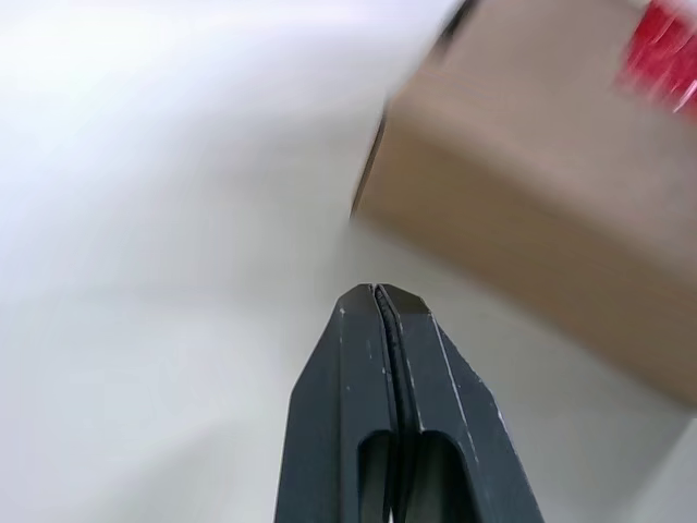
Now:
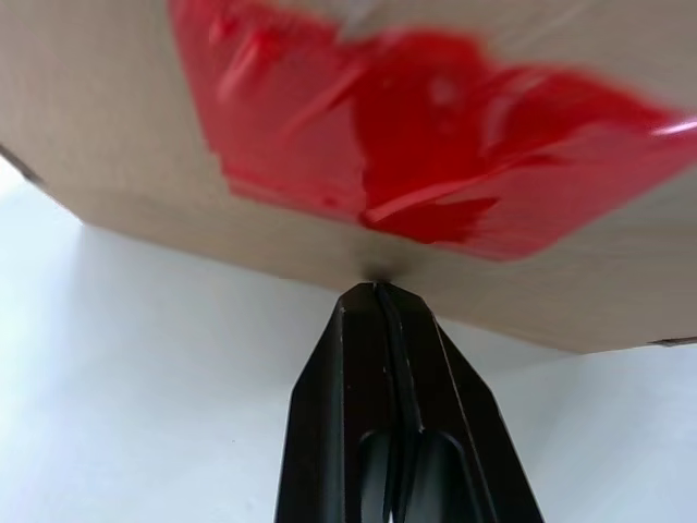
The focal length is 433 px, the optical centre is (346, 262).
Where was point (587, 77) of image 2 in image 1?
out of view
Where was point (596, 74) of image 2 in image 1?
out of view
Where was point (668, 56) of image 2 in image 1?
out of view
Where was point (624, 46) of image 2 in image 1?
out of view
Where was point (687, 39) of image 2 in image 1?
out of view
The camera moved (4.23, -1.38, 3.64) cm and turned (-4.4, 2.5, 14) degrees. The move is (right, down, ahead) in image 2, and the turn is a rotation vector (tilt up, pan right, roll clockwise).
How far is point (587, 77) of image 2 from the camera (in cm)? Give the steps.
In image 1: out of view, so can't triangulate
Depth ≈ 5.1 cm
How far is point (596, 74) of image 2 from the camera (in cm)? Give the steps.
In image 1: out of view, so can't triangulate
Depth ≈ 5.0 cm
